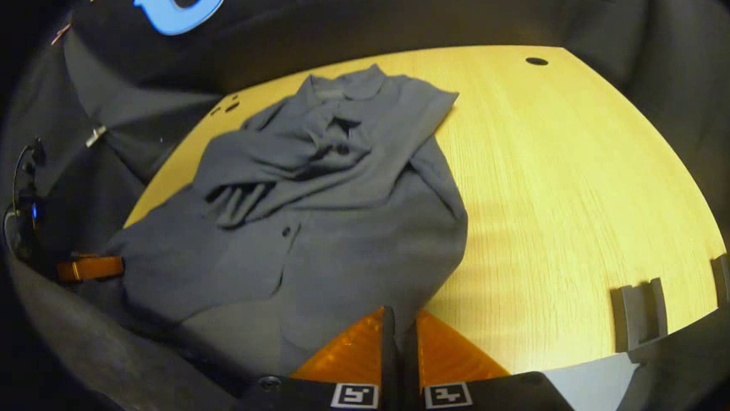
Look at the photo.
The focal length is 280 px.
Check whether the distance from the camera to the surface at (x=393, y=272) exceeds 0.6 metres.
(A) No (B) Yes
A
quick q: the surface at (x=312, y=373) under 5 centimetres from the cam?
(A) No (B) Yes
A
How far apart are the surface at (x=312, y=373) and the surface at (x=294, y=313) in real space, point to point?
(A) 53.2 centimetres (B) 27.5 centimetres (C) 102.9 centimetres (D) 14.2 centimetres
D
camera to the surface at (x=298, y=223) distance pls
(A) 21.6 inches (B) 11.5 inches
B
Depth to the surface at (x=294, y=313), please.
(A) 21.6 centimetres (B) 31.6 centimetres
A
